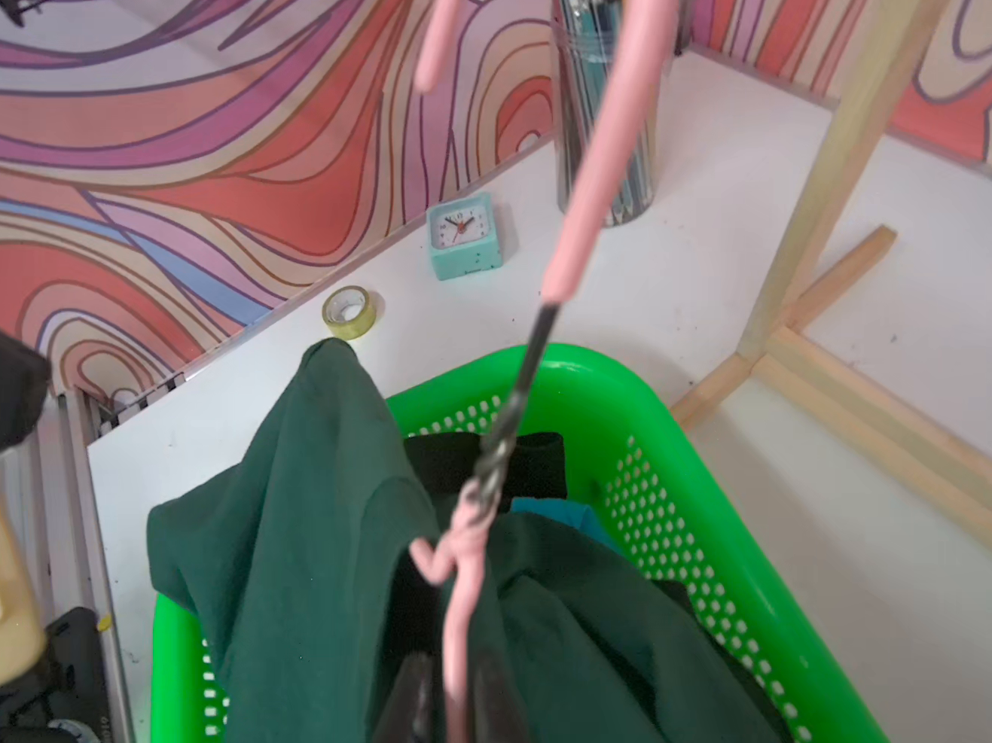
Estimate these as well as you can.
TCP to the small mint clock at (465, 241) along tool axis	37 centimeters
